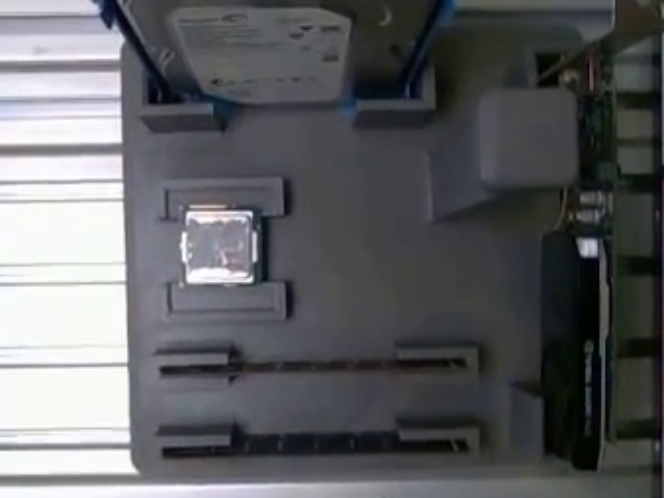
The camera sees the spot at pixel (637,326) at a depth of 38 centimetres.
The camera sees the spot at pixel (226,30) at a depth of 26 centimetres.
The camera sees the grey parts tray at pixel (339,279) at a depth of 36 centimetres.
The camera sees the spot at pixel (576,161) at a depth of 23 centimetres.
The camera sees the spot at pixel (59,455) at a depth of 36 centimetres.
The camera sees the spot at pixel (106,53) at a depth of 37 centimetres.
